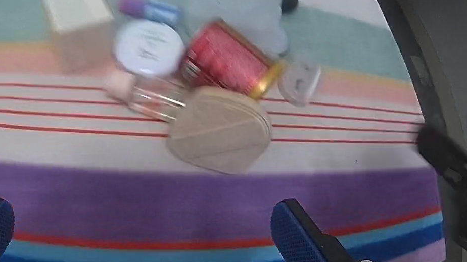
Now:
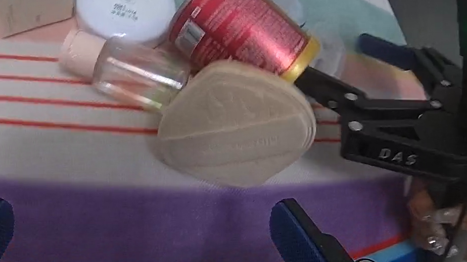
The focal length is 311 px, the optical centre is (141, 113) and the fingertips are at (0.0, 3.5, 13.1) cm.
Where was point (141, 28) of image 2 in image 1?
[159, 65]
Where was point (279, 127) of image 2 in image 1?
[244, 128]
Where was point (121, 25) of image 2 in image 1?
[145, 64]
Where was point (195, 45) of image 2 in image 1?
[194, 76]
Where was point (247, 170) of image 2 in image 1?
[230, 159]
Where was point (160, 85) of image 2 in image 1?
[171, 104]
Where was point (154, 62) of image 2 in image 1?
[168, 89]
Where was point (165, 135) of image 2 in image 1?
[173, 137]
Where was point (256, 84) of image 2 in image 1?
[226, 100]
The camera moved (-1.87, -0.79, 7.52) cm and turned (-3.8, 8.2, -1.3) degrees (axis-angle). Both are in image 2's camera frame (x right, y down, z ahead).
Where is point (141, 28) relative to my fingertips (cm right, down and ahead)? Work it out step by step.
Same point in image 1: (159, 65)
Lens distortion: small
Without the rotation = (159, 65) rotated by (3.8, -8.2, 1.3) degrees = (116, 43)
Parallax in x = 116 - 141 = -25 px
Pixels from centre = 116 - 141 = -25 px
Depth = (focal length × move right - pixels from centre × move ahead) / parallax = (311 × (-1.87) - (-25) × 7.52) / (-25) = (-581.57 - (-188)) / (-25) = -393.57 / (-25) = 15.7 cm
Right of the camera ≈ 0.0 cm
Down from the camera ≈ -4.5 cm
From the fingertips = (right, down, depth) - fingertips = (0.0, -4.5, 15.7) - (0.0, 3.5, 13.1) = (0.0, -8.0, 2.6) cm
Between the fingers? no
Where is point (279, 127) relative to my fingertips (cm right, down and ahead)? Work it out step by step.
Same point in image 1: (244, 128)
Lens distortion: noticeable, but triangulation still works here
Without the rotation = (244, 128) rotated by (3.8, -8.2, 1.3) degrees = (196, 109)
Parallax in x = 196 - 279 = -83 px
Pixels from centre = 196 - 141 = 55 px
Depth = (focal length × move right - pixels from centre × move ahead) / parallax = (311 × (-1.87) - 55 × 7.52) / (-83) = (-581.57 - 413.6) / (-83) = -995.17 / (-83) = 12.0 cm
Right of the camera ≈ 5.7 cm
Down from the camera ≈ 0.6 cm
From the fingertips = (right, down, depth) - fingertips = (5.7, 0.6, 12.0) - (0.0, 3.5, 13.1) = (5.7, -2.9, -1.1) cm
Between the fingers? no
